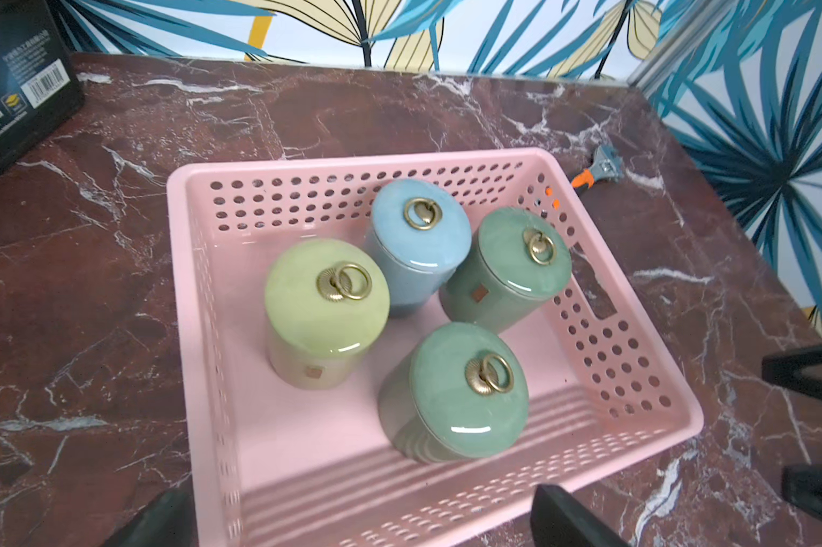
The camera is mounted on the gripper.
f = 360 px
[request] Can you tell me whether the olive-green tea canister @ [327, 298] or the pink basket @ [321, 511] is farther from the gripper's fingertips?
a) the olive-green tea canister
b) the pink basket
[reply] b
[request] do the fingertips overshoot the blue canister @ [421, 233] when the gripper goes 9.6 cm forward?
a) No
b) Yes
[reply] a
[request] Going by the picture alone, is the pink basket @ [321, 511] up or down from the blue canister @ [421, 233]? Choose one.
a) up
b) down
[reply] b
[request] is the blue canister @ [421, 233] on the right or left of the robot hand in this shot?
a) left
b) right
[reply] b
